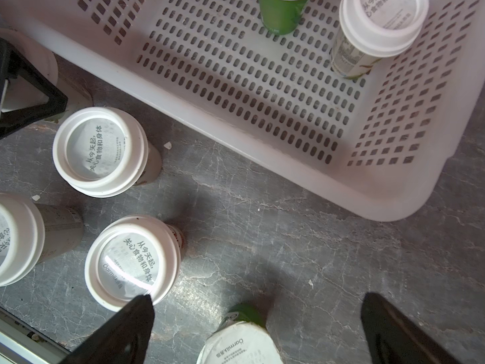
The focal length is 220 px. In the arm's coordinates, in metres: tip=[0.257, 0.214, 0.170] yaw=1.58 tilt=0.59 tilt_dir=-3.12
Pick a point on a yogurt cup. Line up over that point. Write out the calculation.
Yogurt cup: at (1, 233)
Going straight down, the gripper lands at: (256, 247)
Error right in the picture ≈ -0.205 m
Error up in the picture ≈ 0.020 m
Picture right, in the arm's axes = (cos(yaw), sin(yaw)) = (cos(1.58), sin(1.58)) = (-0.009, 1.000)
Picture up, in the arm's axes = (-sin(yaw), cos(yaw)) = (-1.000, -0.009)
Move = error right × picture right + error up × picture up = -0.205 × (-0.009, 1.000) + 0.020 × (-1.000, -0.009) = (-0.018, -0.205) m
Target = tip + move = (0.257, 0.214) + (-0.018, -0.205) = (0.239, 0.009) m
Length of the move = √((-0.018)² + (-0.205)²) = 0.206 m
Lined up before moving (within 0.02 m)? 0.206 ≥ 0.02, so no
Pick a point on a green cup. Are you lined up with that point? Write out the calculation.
Green cup: at (281, 13)
Going straight down, the gripper lands at: (256, 247)
Error right in the picture ≈ 0.025 m
Error up in the picture ≈ 0.225 m
Picture right, in the arm's axes = (cos(yaw), sin(yaw)) = (cos(1.58), sin(1.58)) = (-0.009, 1.000)
Picture up, in the arm's axes = (-sin(yaw), cos(yaw)) = (-1.000, -0.009)
Move = error right × picture right + error up × picture up = 0.025 × (-0.009, 1.000) + 0.225 × (-1.000, -0.009) = (-0.225, 0.023) m
Target = tip + move = (0.257, 0.214) + (-0.225, 0.023) = (0.032, 0.237) m
Length of the move = √((-0.225)² + 0.023²) = 0.226 m
Lined up (within 0.02 m)? 0.226 ≥ 0.02, so no
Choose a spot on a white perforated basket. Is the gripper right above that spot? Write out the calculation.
White perforated basket: at (363, 139)
Going straight down, the gripper lands at: (256, 247)
Error right in the picture ≈ 0.113 m
Error up in the picture ≈ 0.109 m
Picture right, in the arm's axes = (cos(yaw), sin(yaw)) = (cos(1.58), sin(1.58)) = (-0.009, 1.000)
Picture up, in the arm's axes = (-sin(yaw), cos(yaw)) = (-1.000, -0.009)
Move = error right × picture right + error up × picture up = 0.113 × (-0.009, 1.000) + 0.109 × (-1.000, -0.009) = (-0.110, 0.112) m
Target = tip + move = (0.257, 0.214) + (-0.110, 0.112) = (0.147, 0.326) m
Length of the move = √((-0.110)² + 0.112²) = 0.157 m
Lined up (within 0.02 m)? 0.157 ≥ 0.02, so no
